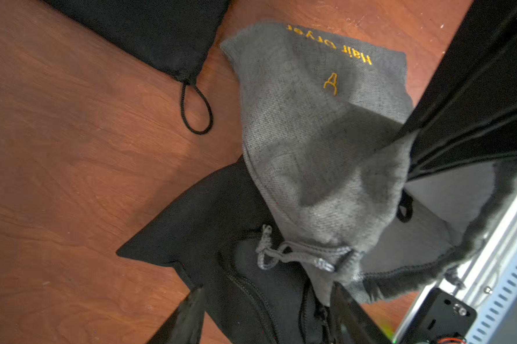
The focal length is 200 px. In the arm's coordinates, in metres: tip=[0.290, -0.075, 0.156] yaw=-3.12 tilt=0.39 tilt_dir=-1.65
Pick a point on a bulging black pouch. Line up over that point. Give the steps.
Bulging black pouch: at (207, 225)
Spot straight below the gripper: (265, 213)
Gap right in the picture ≈ -0.064 m
Gap up in the picture ≈ -0.009 m
Picture right, in the arm's axes = (cos(yaw), sin(yaw)) = (cos(-3.12), sin(-3.12)) = (-1.000, -0.022)
Picture up, in the arm's axes = (-sin(yaw), cos(yaw)) = (0.022, -1.000)
Move = gap right × picture right + gap up × picture up = -0.064 × (-1.000, -0.022) + (-0.009) × (0.022, -1.000) = (0.064, 0.010) m
Target = tip + move = (0.290, -0.075) + (0.064, 0.010) = (0.354, -0.065) m
Distance to move = √(0.064² + 0.010²) = 0.065 m
Lined up before the move (within 0.02 m)? 0.065 ≥ 0.02, so no
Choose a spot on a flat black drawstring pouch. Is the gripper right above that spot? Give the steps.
Flat black drawstring pouch: at (152, 29)
Spot straight below the gripper: (265, 213)
Gap right in the picture ≈ -0.115 m
Gap up in the picture ≈ 0.188 m
Picture right, in the arm's axes = (cos(yaw), sin(yaw)) = (cos(-3.12), sin(-3.12)) = (-1.000, -0.022)
Picture up, in the arm's axes = (-sin(yaw), cos(yaw)) = (0.022, -1.000)
Move = gap right × picture right + gap up × picture up = -0.115 × (-1.000, -0.022) + 0.188 × (0.022, -1.000) = (0.119, -0.185) m
Target = tip + move = (0.290, -0.075) + (0.119, -0.185) = (0.409, -0.260) m
Distance to move = √(0.119² + (-0.185)²) = 0.220 m
Lined up (within 0.02 m)? 0.220 ≥ 0.02, so no
